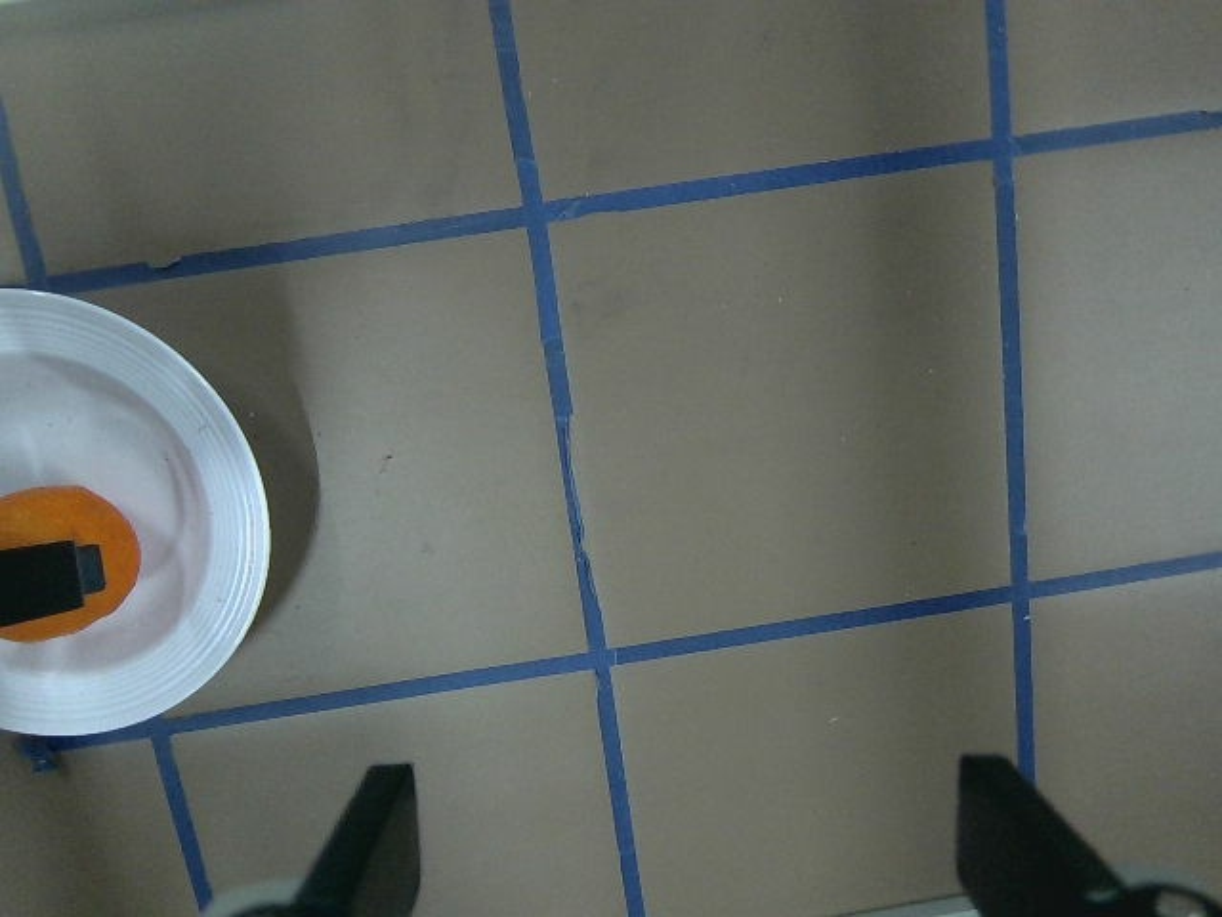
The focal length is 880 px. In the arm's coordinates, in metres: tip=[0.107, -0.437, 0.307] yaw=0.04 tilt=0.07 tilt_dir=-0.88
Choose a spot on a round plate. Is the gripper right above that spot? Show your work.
Round plate: at (107, 411)
Spot straight below the gripper: (612, 478)
Offset right in the image ≈ -0.248 m
Offset up in the image ≈ 0.044 m
Image right, in the arm's axes = (cos(yaw), sin(yaw)) = (cos(0.04), sin(0.04)) = (0.999, 0.040)
Image up, in the arm's axes = (-sin(yaw), cos(yaw)) = (-0.040, 0.999)
Move = offset right × image right + offset up × image up = -0.248 × (0.999, 0.040) + 0.044 × (-0.040, 0.999) = (-0.250, 0.034) m
Goal = tip + move = (0.107, -0.437) + (-0.250, 0.034) = (-0.143, -0.403) m
Distance to move = √((-0.250)² + 0.034²) = 0.252 m
Lined up (within 0.02 m)? 0.252 ≥ 0.02, so no
